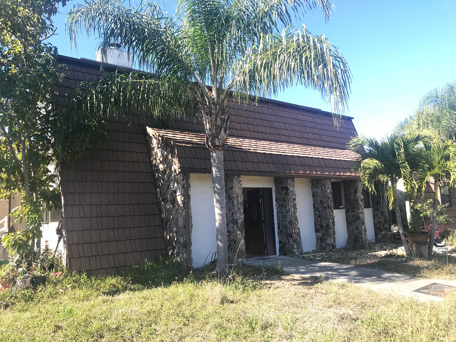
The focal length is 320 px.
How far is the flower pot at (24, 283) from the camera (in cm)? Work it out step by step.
Edges: (15, 284), (31, 283)
True size: about 33.6 cm
Apparent size = sqrt((31 - 15)^2 + (284 - 283)^2) = 16 px
Depth = focal length * true size / apparent size = 320 * 33.6 / 16 = 672.0 cm
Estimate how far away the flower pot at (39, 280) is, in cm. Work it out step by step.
Edges: (31, 280), (45, 280)
True size: about 29.9 cm
Apparent size = 45 - 31 = 14 px
Depth = focal length * true size / apparent size = 320 * 29.9 / 14 = 683.4 cm
